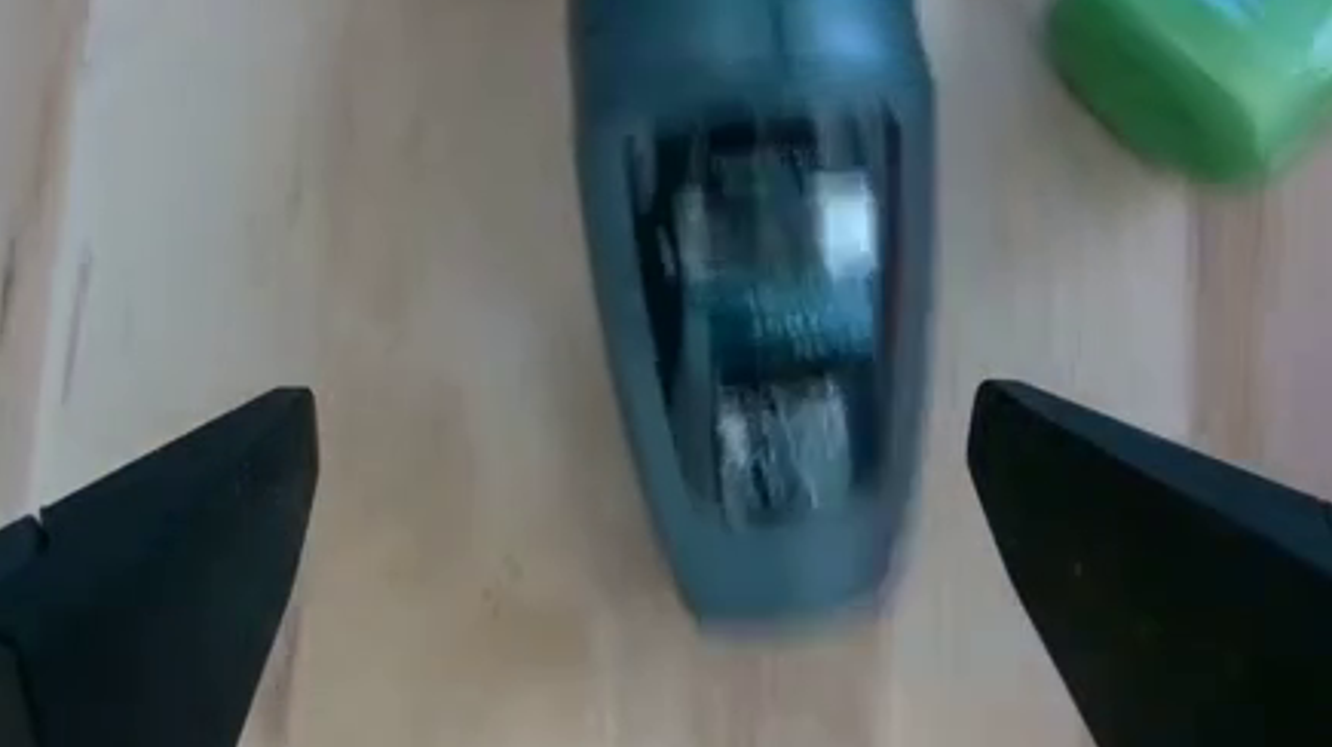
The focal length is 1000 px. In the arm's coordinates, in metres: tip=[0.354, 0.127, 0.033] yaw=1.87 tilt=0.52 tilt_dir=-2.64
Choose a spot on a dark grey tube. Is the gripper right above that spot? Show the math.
Dark grey tube: pixel (748, 249)
Spot straight below the gripper: (675, 443)
Offset right in the picture ≈ 0.009 m
Offset up in the picture ≈ 0.022 m
Picture right, in the arm's axes = (cos(yaw), sin(yaw)) = (cos(1.87), sin(1.87)) = (-0.295, 0.956)
Picture up, in the arm's axes = (-sin(yaw), cos(yaw)) = (-0.956, -0.295)
Move = offset right × picture right + offset up × picture up = 0.009 × (-0.295, 0.956) + 0.022 × (-0.956, -0.295) = (-0.024, 0.002) m
Target = tip + move = (0.354, 0.127) + (-0.024, 0.002) = (0.330, 0.129) m
Length of the move = √((-0.024)² + 0.002²) = 0.024 m
Lined up (within 0.02 m)? 0.024 ≥ 0.02, so no
